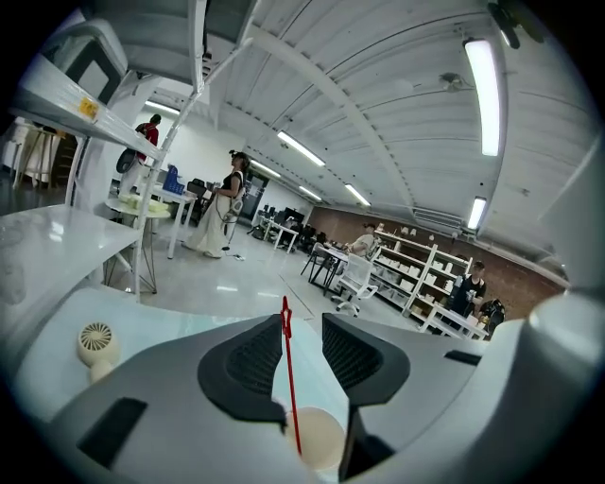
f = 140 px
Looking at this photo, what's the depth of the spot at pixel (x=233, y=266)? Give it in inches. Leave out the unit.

80

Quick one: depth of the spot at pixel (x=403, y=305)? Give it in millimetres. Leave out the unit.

3172

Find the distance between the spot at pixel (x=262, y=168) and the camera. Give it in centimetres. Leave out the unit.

455

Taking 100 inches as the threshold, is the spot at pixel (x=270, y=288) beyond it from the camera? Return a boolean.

false

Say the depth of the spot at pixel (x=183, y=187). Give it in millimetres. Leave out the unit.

1399

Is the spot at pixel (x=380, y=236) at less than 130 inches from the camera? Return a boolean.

false

